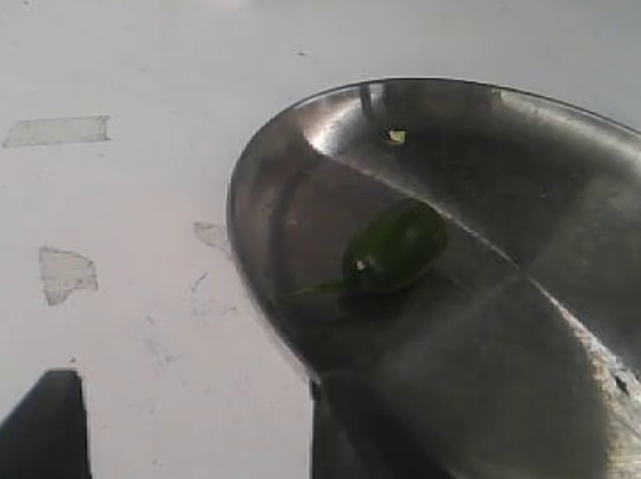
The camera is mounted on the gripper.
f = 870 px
Prompt: In which direction, right or left, would the shiny steel plate at pixel (x=574, y=355) travel across the frame if it were taken away from the middle?
Options: right | left
Response: right

Prompt: If someone accidentally deleted half the image and the part of the shiny steel plate at pixel (x=574, y=355) survived, which half went, right or left?
Options: left | right
Response: left

